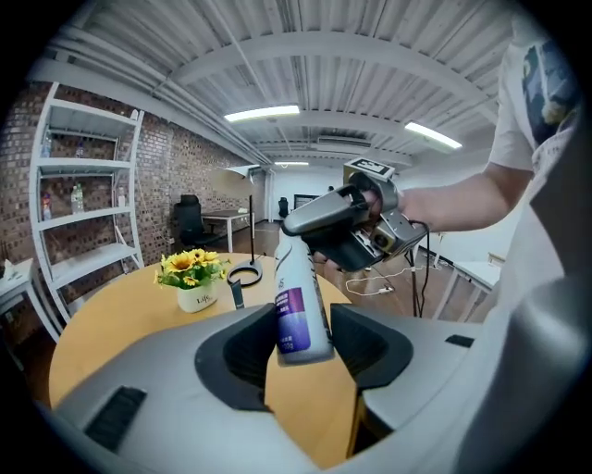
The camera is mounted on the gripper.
Camera distance of pixel (242, 181)? Tell me briefly.
The camera's distance to pixel (242, 181) comes out to 1.3 feet.
When you look at this photo, can you tell me which of the two, pixel (364, 140) or pixel (290, 124), is positioned farther away from the camera that took it? Use a full sentence.
Of pixel (364, 140) and pixel (290, 124), the more distant from the viewpoint is pixel (364, 140).
Find the real distance, not the image one, between pixel (364, 140) and pixel (242, 181). Tell me briefly.
distance from pixel (364, 140) to pixel (242, 181) is roughly 12.9 feet
depth from camera for pixel (423, 253)
Tell me briefly.
The camera sees pixel (423, 253) at a depth of 10.6 feet.
Depth estimate for pixel (252, 291), please. Tell me briefly.
Looking through the camera, pixel (252, 291) is about 1.6 feet away.
Find out if pixel (238, 246) is farther than 21 feet from the camera
Yes or no?
no
Find the distance between pixel (275, 237) and the camera. Use a full sentence.
Seen from the camera, pixel (275, 237) lies at a depth of 13.1 feet.
